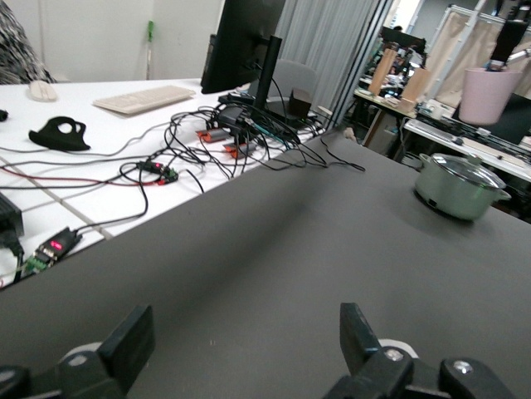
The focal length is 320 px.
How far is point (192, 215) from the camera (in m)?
0.66
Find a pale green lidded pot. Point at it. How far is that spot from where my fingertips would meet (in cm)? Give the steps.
Where the fingertips would meet: pixel (248, 324), depth ~ 16.4 cm
Pale green lidded pot: pixel (457, 184), depth ~ 100.0 cm
Ahead = object depth - fingertip depth = 100.0 - 16.4 = 83.6 cm
Right of the fingertips ~ 60.3 cm
Down from the fingertips ~ -12.1 cm
Distance = sqrt(ahead**2 + right**2 + down**2) = sqrt(83.6**2 + 60.3**2 + (-12.1)**2) = 103.8 cm
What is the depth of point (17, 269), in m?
0.44
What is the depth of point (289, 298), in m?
0.55
